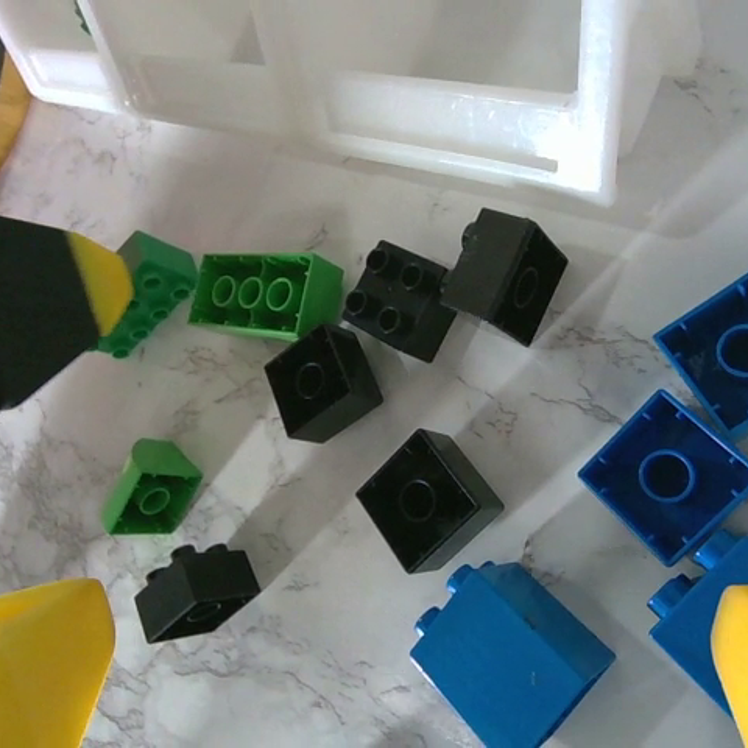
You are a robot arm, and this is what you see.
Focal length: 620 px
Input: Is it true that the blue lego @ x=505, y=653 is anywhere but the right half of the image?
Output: no
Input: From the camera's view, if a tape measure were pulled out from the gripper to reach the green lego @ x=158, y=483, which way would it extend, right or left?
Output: left
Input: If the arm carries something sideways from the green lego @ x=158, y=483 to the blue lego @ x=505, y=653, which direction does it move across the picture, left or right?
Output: right
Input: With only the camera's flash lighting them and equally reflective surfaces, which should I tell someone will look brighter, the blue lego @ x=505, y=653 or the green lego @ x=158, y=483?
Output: the blue lego
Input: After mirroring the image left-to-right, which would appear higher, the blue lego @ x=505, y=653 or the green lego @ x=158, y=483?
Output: the green lego
